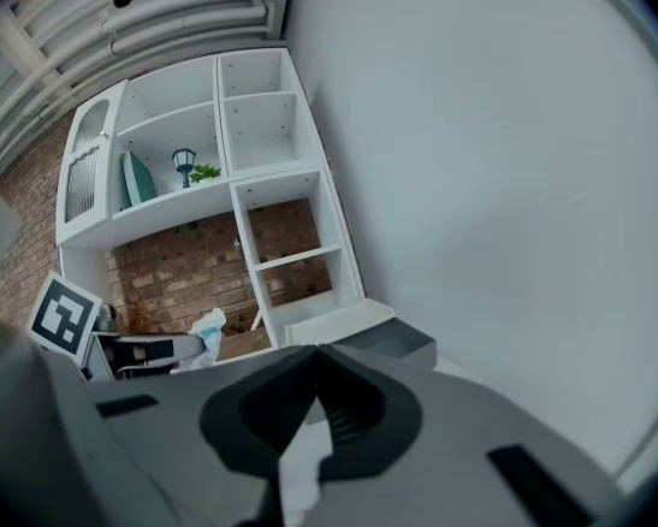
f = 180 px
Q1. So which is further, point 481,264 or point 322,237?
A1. point 322,237

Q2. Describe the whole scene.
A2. A white shelving unit with an open glass-panelled door stands against a brick wall, next to a plain pale wall. A few decorative items sit on one shelf, and a black-and-white square marker is near its lower left. The dark jaws of a gripper and a grey surface fill the bottom of the view.

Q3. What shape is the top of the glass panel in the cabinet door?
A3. The top of the glass panel is curved into an arch.

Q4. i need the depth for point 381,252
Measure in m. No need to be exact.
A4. 0.68

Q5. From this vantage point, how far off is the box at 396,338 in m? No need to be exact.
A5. 0.32

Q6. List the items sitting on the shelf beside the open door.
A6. A teal box-like object, a small lantern, a green plant

